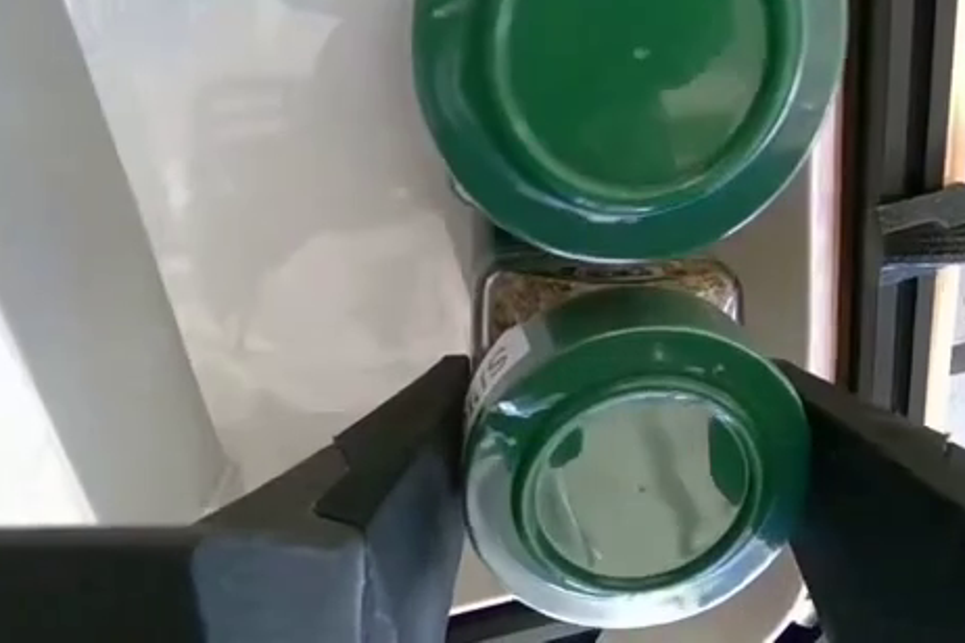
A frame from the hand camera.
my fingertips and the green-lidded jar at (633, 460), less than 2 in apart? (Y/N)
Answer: Y
